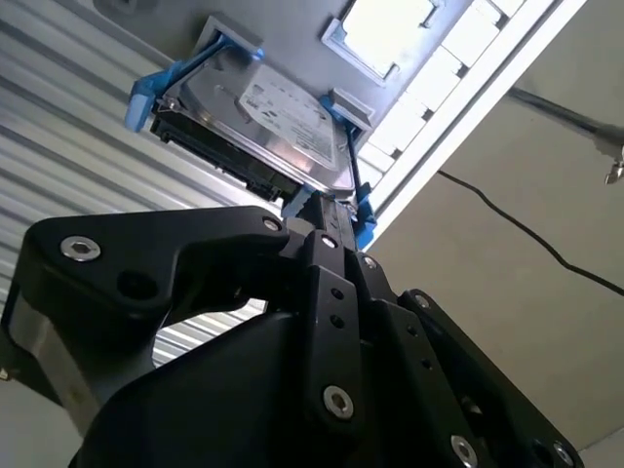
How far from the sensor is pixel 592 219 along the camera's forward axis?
1327 millimetres

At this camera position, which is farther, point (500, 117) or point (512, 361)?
point (512, 361)

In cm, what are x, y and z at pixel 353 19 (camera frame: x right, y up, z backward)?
(2.9, 14.5, -26.0)

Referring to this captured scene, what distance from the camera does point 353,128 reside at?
285 millimetres

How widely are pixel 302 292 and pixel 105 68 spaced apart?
0.922 feet

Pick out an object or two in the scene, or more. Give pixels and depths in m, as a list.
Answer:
- disk [284, 121]: 0.196 m

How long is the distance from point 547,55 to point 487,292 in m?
0.863

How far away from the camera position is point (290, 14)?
262 mm

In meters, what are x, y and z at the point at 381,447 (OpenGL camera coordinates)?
(0.013, -0.039, -0.070)

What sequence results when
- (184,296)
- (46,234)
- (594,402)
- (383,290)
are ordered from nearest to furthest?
(46,234) → (184,296) → (383,290) → (594,402)

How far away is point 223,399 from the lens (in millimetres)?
65

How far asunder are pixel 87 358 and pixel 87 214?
0.335 metres

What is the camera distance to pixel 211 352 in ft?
0.237

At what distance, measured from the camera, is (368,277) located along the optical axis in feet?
0.384

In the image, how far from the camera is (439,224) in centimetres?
131.9

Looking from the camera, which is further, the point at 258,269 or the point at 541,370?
the point at 541,370

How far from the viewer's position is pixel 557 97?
1.075 meters

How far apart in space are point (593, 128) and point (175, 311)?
0.558m
